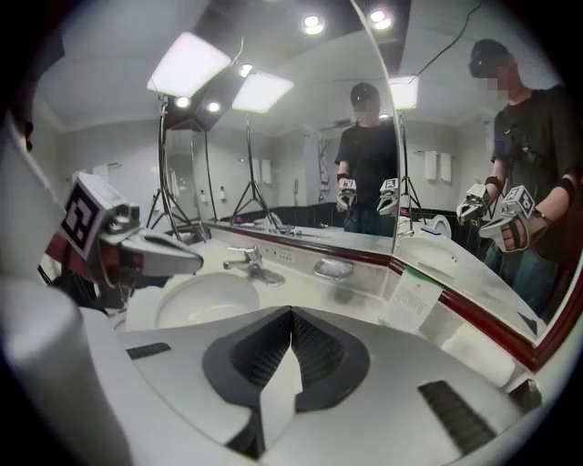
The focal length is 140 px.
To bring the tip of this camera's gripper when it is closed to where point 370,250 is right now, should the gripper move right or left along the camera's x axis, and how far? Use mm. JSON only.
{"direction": "right", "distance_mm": 209}

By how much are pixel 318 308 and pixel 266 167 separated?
2156 millimetres

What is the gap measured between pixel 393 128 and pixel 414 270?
2.932 feet

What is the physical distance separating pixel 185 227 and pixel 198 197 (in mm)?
469

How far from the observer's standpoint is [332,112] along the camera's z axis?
1.56 metres

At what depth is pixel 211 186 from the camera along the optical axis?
145.2cm

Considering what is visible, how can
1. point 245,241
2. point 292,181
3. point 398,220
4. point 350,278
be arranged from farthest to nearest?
point 292,181 > point 245,241 > point 350,278 > point 398,220

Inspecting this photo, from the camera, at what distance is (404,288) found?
22.7 centimetres

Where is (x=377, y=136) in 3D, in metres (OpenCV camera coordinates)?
(0.522, -0.633, 0.671)

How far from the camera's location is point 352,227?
98.8 cm

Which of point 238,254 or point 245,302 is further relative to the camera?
point 238,254

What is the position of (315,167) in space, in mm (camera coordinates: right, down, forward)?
(355, -1163, 2171)

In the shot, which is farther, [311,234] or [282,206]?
[282,206]

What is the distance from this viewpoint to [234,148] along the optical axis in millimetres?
1560

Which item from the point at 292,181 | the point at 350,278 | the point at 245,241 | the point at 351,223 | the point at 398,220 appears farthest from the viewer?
the point at 292,181

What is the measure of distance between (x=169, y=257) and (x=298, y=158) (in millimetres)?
2209

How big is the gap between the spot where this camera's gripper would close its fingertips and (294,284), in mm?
366

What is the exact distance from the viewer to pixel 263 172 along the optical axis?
1988 mm

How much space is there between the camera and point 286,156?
2.03 metres

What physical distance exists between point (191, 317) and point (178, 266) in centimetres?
46.2

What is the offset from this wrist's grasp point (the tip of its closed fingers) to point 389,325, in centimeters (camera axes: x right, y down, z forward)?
(21.6, 14.4, 12.8)

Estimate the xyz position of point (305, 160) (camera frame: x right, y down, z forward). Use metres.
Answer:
(0.167, -1.159, 1.936)

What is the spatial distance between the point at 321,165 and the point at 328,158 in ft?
0.67

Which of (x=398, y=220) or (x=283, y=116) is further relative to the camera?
(x=283, y=116)

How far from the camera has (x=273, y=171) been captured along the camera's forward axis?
7.007ft

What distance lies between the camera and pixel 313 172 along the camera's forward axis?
2146 millimetres

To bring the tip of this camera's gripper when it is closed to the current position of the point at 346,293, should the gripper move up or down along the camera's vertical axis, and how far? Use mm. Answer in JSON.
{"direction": "down", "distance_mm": 121}
